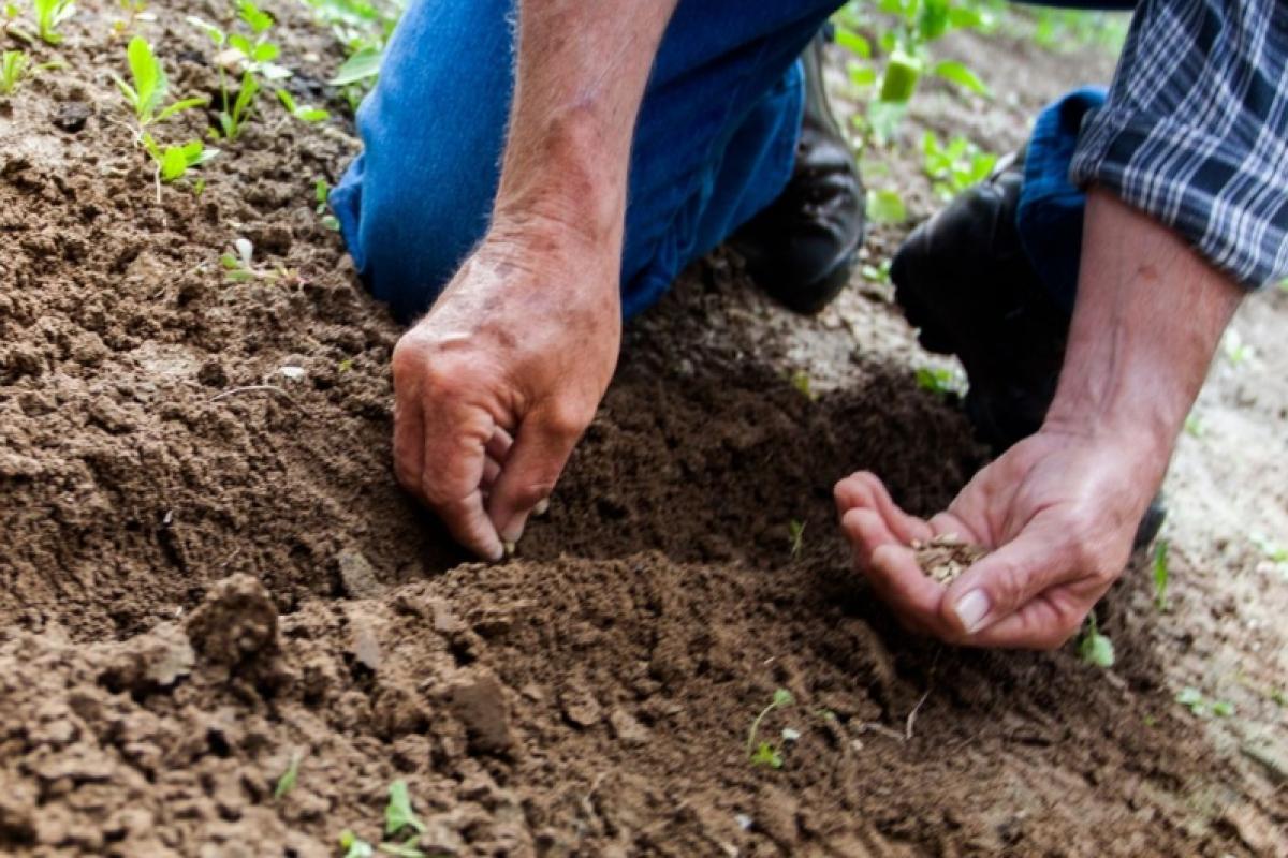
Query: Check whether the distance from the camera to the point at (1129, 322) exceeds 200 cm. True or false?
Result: False
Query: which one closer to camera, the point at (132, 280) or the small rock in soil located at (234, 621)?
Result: The small rock in soil located at (234, 621)
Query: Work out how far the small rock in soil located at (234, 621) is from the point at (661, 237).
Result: 48.0 cm
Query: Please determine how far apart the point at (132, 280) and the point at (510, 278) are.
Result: 24.1 cm
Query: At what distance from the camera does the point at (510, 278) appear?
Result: 95.2 cm
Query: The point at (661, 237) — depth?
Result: 122.9 cm
